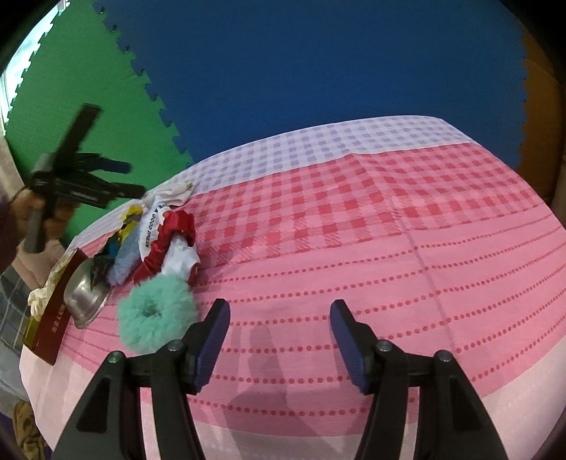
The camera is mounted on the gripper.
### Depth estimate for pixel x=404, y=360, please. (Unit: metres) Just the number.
0.061

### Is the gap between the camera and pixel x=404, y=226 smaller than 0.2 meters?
Yes

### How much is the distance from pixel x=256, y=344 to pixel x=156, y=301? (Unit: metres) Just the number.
0.089

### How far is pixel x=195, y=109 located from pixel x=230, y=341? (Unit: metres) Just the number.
0.432

